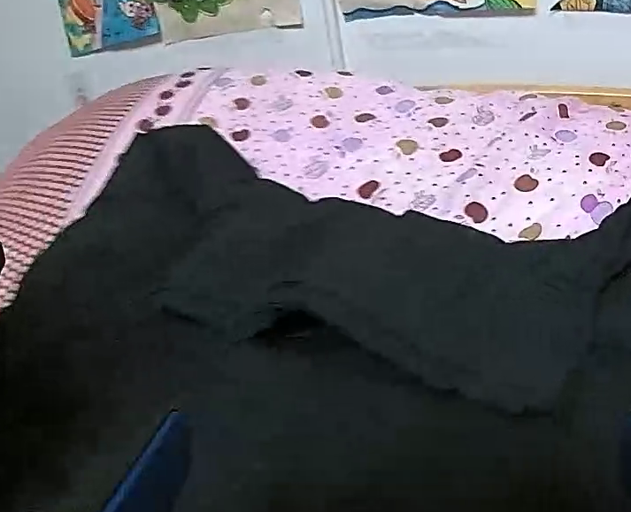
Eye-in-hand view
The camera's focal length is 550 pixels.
point (465, 221) farther than point (503, 456) by: 19.1 centimetres.
measured depth of point (441, 475): 20.6 centimetres.
point (150, 140) camera range: 46.2 centimetres.
point (220, 246) farther than point (397, 443) by: 11.1 centimetres.
direct distance point (503, 456)–point (397, 443): 4.5 centimetres.
lens-to-point (601, 426) distance: 21.0 centimetres.
